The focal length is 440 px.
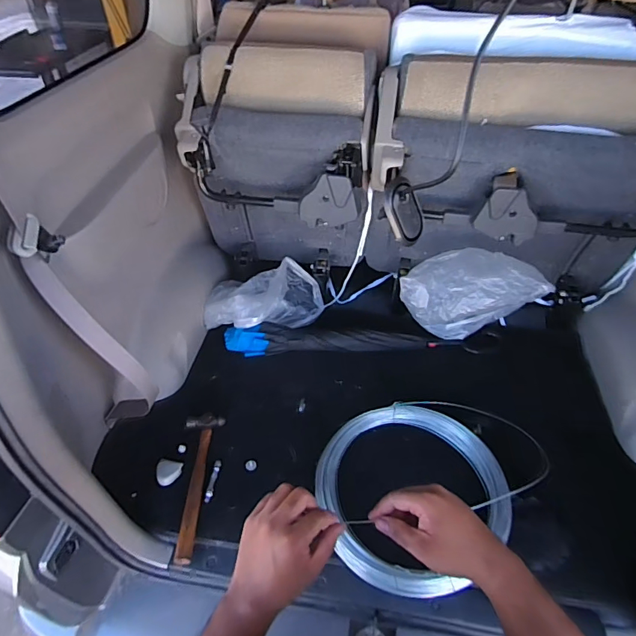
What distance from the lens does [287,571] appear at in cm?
45.7

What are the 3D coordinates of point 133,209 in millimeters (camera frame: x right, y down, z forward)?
(-446, -262, 1066)

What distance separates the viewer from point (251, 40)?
1.182 m

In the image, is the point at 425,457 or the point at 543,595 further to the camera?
the point at 425,457

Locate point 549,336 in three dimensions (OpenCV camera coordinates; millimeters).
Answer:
(696, 55, 1325)

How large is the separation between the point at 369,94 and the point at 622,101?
0.573 m

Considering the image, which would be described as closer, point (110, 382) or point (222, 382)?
point (110, 382)

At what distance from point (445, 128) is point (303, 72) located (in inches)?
14.35

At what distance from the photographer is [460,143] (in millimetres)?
992

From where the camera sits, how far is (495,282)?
44.12 inches

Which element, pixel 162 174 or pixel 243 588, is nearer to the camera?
pixel 243 588

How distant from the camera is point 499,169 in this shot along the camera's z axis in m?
1.014

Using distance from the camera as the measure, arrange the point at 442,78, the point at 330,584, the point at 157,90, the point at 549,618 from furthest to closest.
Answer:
the point at 157,90 → the point at 442,78 → the point at 330,584 → the point at 549,618

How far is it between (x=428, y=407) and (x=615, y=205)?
2.171ft

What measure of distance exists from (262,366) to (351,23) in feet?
3.151

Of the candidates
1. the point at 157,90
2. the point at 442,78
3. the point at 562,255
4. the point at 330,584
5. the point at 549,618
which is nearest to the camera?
the point at 549,618

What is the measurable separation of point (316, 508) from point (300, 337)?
788 mm

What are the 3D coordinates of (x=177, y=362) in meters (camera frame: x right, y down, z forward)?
(-0.382, 0.121, 1.195)

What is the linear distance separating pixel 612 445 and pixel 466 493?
17.96 inches

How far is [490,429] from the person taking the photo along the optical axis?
1143 millimetres

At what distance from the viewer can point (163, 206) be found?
3.831 feet

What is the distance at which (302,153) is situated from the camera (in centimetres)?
108.8

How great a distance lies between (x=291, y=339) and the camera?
127.0 centimetres
